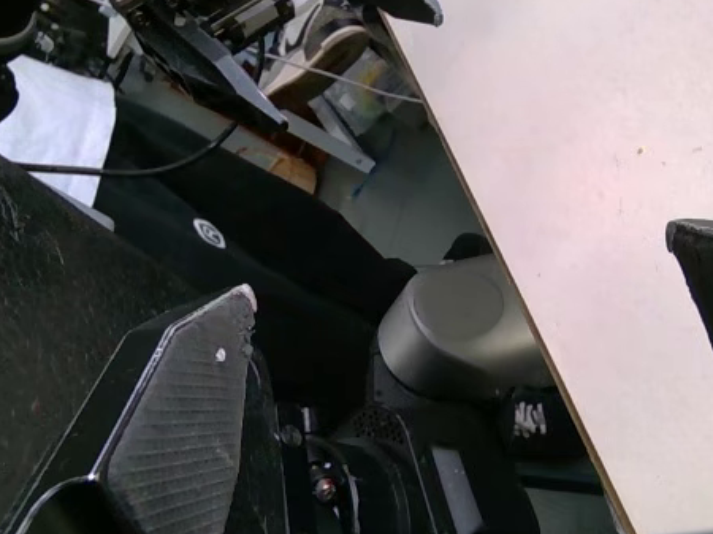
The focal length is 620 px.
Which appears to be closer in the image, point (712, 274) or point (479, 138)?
point (712, 274)

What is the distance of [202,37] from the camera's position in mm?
229

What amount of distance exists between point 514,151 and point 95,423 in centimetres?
26.2

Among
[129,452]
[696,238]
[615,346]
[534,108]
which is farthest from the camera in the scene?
[534,108]

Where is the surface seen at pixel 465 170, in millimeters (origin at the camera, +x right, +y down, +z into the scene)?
(59, -53, 331)

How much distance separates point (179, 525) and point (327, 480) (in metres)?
0.21

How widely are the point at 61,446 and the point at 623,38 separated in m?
0.28

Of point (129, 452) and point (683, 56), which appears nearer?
point (129, 452)

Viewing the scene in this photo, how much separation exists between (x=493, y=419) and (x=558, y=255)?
0.18m

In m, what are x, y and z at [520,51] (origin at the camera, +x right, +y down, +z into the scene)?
(0.087, -0.114, 0.317)

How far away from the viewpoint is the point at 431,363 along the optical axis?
401 millimetres

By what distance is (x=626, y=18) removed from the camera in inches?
10.55

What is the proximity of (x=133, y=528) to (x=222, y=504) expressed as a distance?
18 mm

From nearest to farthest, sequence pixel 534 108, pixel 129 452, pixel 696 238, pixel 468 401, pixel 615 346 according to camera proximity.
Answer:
pixel 129 452 < pixel 696 238 < pixel 615 346 < pixel 534 108 < pixel 468 401

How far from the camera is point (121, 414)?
0.07m

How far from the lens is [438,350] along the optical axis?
395 mm

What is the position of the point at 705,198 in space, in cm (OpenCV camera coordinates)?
(12.7, -2.5, 21.3)

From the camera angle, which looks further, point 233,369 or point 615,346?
point 615,346

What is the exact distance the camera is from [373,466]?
30.1 cm

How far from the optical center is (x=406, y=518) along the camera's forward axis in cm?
29.2

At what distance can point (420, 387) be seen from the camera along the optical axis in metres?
0.41

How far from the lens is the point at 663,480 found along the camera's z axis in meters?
0.20

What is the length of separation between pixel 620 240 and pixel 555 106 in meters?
0.08
